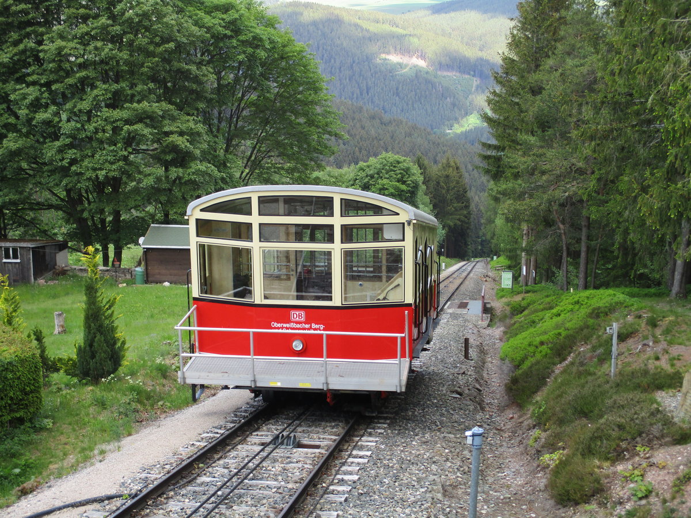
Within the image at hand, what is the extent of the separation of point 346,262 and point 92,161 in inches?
774

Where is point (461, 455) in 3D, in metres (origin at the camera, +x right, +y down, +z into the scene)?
(1.74, 2.94, 8.05)

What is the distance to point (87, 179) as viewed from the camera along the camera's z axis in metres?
24.8

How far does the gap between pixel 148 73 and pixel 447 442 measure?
23370 millimetres

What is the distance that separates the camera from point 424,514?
19.8 feet

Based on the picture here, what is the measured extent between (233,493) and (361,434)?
276 centimetres

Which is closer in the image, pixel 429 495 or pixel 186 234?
pixel 429 495

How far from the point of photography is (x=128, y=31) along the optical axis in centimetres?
2522

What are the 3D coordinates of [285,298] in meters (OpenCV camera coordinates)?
(-1.02, 0.67, 9.15)

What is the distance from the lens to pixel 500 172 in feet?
94.7

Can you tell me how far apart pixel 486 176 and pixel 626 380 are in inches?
979

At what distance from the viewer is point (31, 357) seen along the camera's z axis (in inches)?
347

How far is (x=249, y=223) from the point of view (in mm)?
9078

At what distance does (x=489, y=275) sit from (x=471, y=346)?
104 ft

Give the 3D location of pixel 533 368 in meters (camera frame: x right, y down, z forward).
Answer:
(4.06, 2.36, 11.62)

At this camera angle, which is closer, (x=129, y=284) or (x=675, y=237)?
(x=675, y=237)

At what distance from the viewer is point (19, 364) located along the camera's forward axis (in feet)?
27.6

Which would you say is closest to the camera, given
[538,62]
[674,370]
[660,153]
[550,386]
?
[674,370]

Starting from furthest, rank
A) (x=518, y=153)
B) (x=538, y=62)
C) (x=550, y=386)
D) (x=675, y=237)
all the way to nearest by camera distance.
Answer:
(x=538, y=62)
(x=518, y=153)
(x=675, y=237)
(x=550, y=386)

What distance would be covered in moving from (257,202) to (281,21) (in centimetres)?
2680

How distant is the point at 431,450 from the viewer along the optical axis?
26.7 feet

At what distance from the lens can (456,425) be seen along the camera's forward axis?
9477 mm
